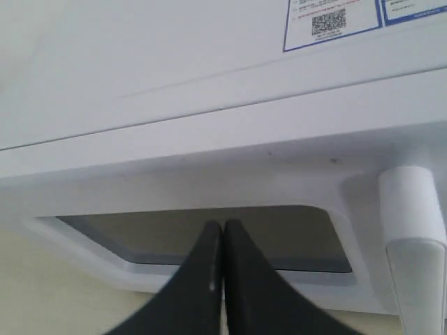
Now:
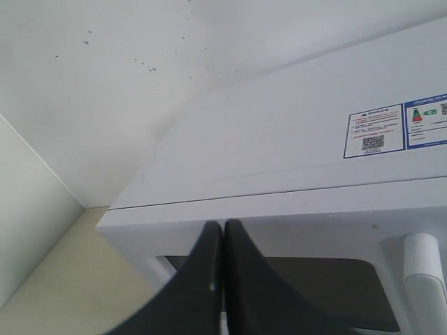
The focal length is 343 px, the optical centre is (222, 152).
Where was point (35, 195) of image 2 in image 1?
out of view
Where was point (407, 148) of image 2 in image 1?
[385, 24]
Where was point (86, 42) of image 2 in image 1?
out of view
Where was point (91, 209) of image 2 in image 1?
out of view
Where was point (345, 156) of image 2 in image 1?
[286, 48]
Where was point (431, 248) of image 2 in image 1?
[427, 191]
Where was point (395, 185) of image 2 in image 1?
[369, 87]
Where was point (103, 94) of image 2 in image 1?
out of view
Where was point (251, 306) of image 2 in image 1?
on the gripper
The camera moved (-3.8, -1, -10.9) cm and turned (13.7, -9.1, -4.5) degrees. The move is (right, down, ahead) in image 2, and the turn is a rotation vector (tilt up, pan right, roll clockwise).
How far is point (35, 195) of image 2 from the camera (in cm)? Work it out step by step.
Match in image 1: out of view, so can't triangulate
Depth by eye ≈ 98.2 cm
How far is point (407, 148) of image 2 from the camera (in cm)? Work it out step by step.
Match in image 1: (385, 24)
Lens distortion: small
Without the rotation = (385, 24) rotated by (-13.7, 9.1, 4.5) degrees = (453, 119)
Shift in x = 453 - 407 = 46 px
Pixels from centre = 453 - 222 = 231 px
Depth = (focal length × move right - pixels from centre × move ahead) / shift = (343 × (-3.8) - 231 × (-10.9)) / 46 = (-1303.4 - (-2517.9)) / 46 = 1214.5 / 46 = 26.4 cm
